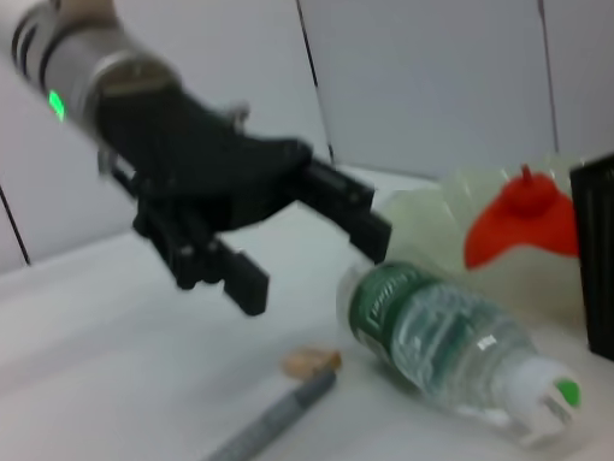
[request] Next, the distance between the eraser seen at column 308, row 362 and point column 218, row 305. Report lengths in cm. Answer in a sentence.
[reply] The direct distance between the eraser seen at column 308, row 362 and point column 218, row 305 works out to 17.8 centimetres.
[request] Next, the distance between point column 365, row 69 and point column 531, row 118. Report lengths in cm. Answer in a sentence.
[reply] The direct distance between point column 365, row 69 and point column 531, row 118 works out to 26.3 centimetres.
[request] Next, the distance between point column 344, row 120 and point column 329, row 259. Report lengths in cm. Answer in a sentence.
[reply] The direct distance between point column 344, row 120 and point column 329, row 259 works out to 34.3 centimetres.
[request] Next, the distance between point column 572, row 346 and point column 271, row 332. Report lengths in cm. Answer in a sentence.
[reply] The direct distance between point column 572, row 346 and point column 271, row 332 works out to 21.2 centimetres.
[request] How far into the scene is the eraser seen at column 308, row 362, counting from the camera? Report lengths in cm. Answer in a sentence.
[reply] From the viewpoint of this photo, the eraser seen at column 308, row 362 is 44.3 centimetres away.
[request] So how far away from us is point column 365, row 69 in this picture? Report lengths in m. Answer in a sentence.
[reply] The distance between the lens and point column 365, row 69 is 0.864 metres.
